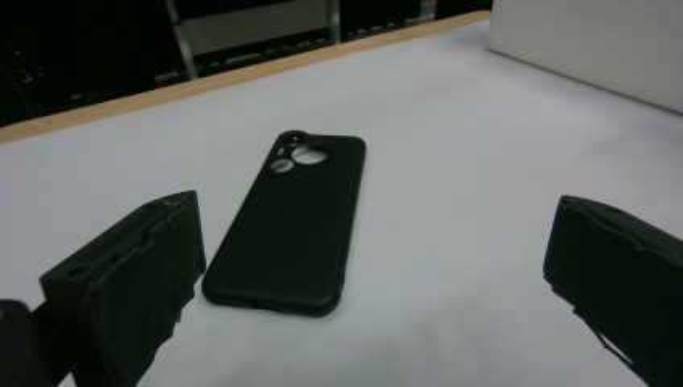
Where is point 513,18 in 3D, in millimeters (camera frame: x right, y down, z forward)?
(203, -208, 411)

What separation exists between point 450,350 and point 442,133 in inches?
7.87

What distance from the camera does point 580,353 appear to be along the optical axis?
0.16 meters

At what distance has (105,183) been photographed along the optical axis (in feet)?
0.91

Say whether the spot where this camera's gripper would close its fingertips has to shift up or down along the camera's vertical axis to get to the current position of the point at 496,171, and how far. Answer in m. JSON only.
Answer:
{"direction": "up", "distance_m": 0.025}

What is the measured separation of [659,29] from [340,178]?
314mm

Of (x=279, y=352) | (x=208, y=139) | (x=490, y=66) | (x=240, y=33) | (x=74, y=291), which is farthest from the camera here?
(x=240, y=33)

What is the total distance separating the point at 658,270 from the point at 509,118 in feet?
0.97

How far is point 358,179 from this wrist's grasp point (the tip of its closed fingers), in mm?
143

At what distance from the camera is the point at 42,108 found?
4.176 feet

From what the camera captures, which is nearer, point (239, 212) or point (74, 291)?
point (74, 291)

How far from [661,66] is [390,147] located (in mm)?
259

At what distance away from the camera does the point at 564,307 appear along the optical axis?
0.599ft

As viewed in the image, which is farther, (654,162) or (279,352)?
(654,162)

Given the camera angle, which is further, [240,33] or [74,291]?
[240,33]

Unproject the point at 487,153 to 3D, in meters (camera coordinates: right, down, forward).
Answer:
(0.120, -0.033, 0.288)

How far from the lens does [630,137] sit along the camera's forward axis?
29.9cm

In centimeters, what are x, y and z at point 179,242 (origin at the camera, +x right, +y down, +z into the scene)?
(-3.7, 1.1, 7.9)

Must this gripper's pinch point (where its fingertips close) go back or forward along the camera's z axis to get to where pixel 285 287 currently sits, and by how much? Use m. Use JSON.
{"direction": "forward", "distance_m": 0.072}

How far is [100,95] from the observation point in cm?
166.8

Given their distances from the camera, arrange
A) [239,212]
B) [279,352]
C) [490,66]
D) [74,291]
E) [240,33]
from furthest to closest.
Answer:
1. [240,33]
2. [490,66]
3. [239,212]
4. [279,352]
5. [74,291]

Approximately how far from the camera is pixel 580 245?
0.08 metres

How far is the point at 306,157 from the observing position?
281 mm

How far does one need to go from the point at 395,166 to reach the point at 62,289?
0.24 meters

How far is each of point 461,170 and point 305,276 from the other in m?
0.15

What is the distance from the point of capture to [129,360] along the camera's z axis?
0.06 m

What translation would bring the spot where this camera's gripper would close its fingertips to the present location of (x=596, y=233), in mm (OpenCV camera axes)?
(45, 1, -39)
